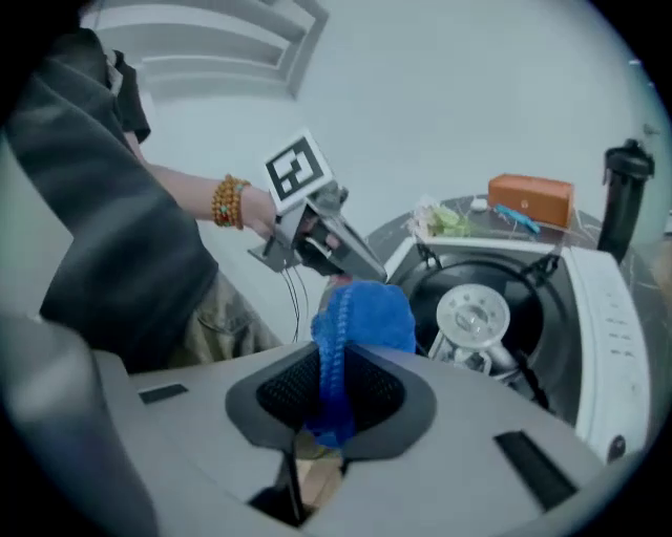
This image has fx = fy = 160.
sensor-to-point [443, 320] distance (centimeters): 12.5
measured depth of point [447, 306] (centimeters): 13.3
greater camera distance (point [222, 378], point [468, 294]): point [468, 294]
